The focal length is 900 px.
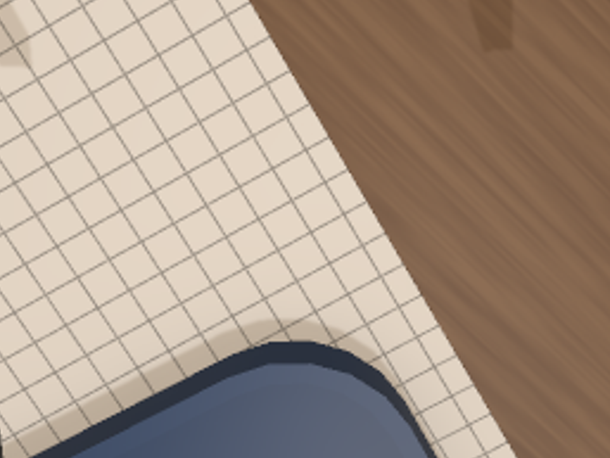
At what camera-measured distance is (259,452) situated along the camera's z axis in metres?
0.24

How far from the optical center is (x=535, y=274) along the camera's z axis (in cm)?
23.1

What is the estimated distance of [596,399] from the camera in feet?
0.79

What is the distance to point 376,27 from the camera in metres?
0.21

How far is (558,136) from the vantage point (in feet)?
0.72
